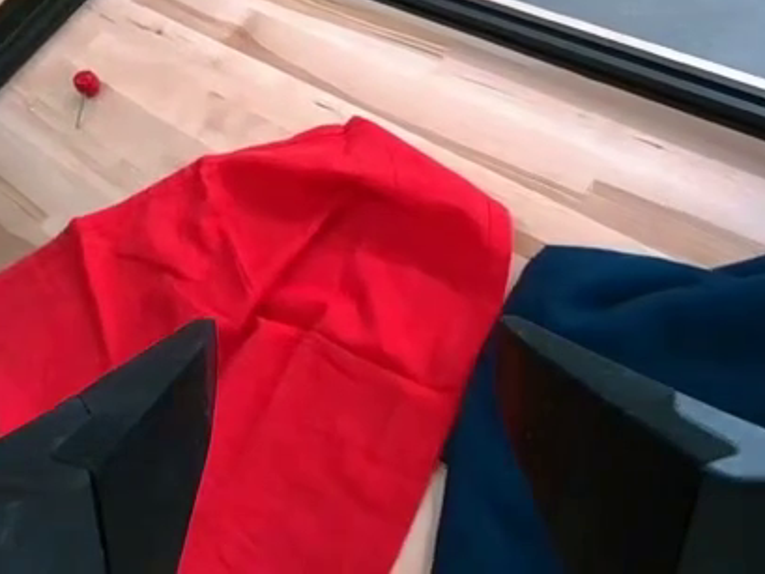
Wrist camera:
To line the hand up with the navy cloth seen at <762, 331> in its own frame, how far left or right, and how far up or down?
Right by 218 mm, then down by 95 mm.
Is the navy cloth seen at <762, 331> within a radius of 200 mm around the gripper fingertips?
No.
